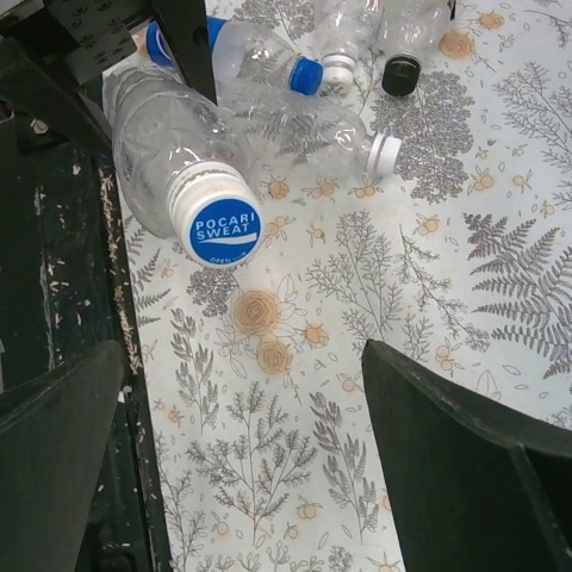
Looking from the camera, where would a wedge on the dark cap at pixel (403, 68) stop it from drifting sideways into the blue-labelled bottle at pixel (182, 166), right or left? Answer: left
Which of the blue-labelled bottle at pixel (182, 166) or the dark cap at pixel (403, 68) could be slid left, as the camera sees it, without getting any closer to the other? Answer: the blue-labelled bottle
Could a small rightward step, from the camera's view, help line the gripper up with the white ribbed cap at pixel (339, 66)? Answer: yes
